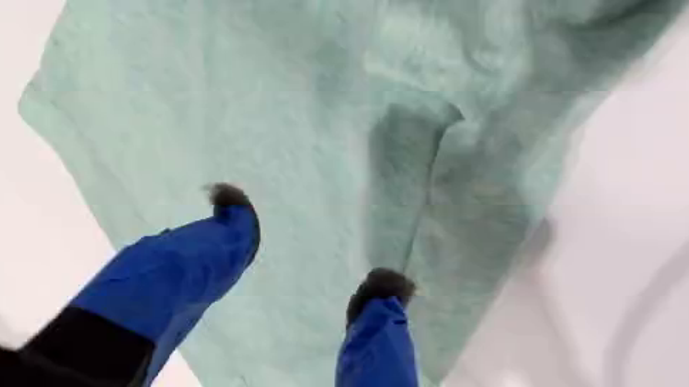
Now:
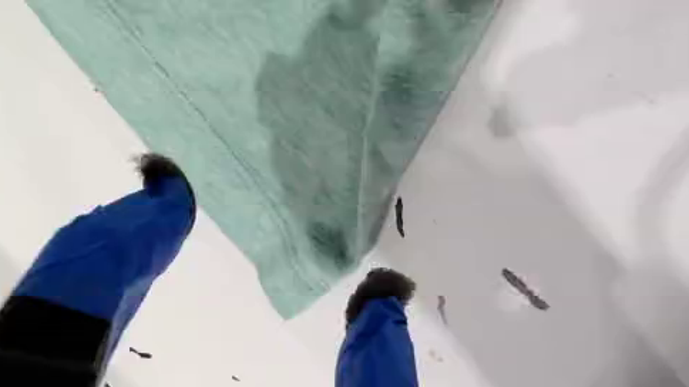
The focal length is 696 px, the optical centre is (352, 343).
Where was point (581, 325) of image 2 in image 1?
out of view
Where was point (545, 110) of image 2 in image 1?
out of view
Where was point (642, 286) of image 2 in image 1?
out of view
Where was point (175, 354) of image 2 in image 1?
out of view
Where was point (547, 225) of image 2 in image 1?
out of view
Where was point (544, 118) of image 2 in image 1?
out of view
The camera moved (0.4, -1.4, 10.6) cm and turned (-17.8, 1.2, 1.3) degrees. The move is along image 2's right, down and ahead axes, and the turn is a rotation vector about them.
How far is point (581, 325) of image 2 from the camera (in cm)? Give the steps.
Same point in image 1: out of view, so can't triangulate
Depth by eye ~ 19.4 cm
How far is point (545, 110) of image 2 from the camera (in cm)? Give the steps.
Same point in image 1: out of view, so can't triangulate
Depth by eye ~ 17.2 cm
